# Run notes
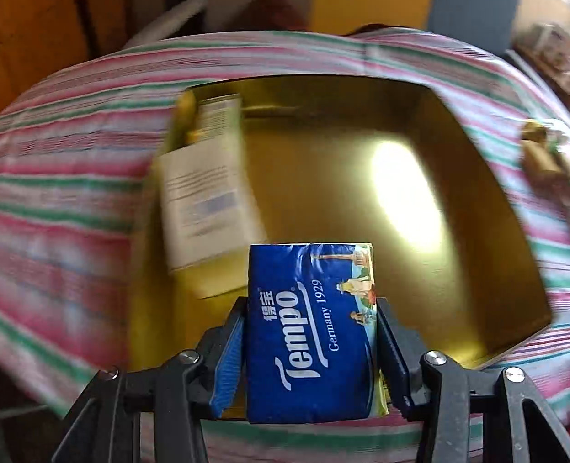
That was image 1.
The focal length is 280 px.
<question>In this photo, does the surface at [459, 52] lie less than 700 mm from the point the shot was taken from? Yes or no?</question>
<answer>yes</answer>
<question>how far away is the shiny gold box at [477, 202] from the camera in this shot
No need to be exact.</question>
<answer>Depth: 211 mm.</answer>
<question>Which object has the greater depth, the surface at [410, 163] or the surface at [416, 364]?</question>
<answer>The surface at [410, 163], I'd say.</answer>
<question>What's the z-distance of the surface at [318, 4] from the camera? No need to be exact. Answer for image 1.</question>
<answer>Looks like 680 mm.</answer>
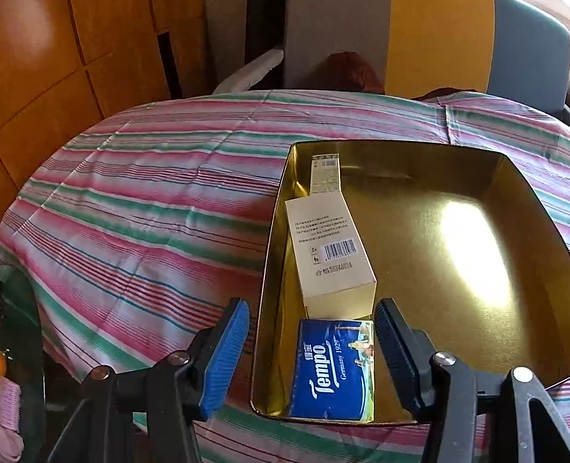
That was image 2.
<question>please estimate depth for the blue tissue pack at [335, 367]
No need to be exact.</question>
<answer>Approximately 162 mm.</answer>
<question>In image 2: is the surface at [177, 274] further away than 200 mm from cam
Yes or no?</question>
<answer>yes</answer>
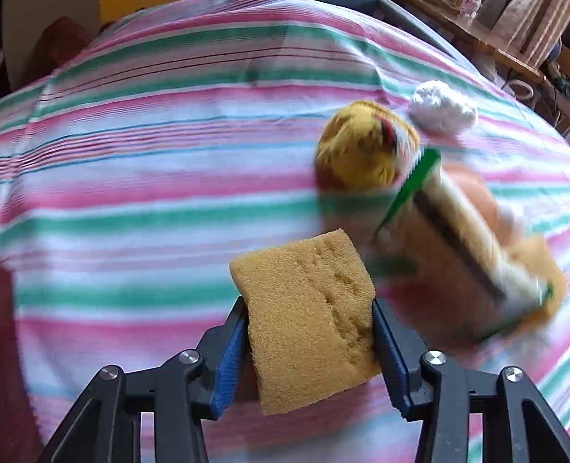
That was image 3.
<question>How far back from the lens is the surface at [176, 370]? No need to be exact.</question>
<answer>The depth is 70 mm.</answer>
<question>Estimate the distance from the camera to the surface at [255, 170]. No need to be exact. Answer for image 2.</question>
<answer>The surface at [255, 170] sits about 363 mm away.</answer>
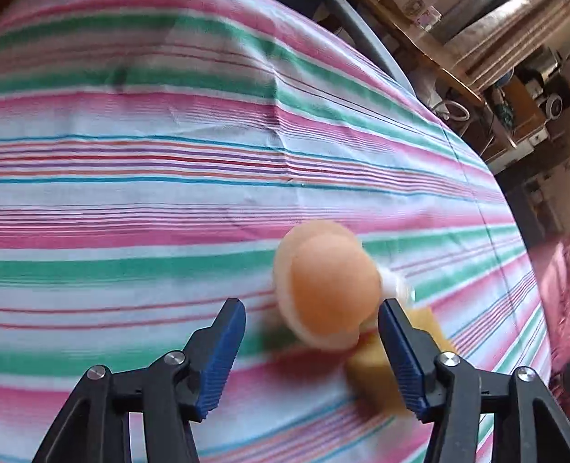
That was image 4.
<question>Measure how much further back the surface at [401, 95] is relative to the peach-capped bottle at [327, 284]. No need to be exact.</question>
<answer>Estimated 193 mm.</answer>
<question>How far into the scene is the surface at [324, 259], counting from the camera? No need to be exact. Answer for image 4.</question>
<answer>About 141 mm.</answer>
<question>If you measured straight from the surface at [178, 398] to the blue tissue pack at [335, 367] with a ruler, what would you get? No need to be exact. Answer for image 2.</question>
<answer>About 126 mm apart.</answer>
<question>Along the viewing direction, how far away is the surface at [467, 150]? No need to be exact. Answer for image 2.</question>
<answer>That's 274 mm.</answer>
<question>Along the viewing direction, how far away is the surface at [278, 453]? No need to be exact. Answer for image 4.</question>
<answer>The camera is 117 mm from the surface at [278, 453].</answer>
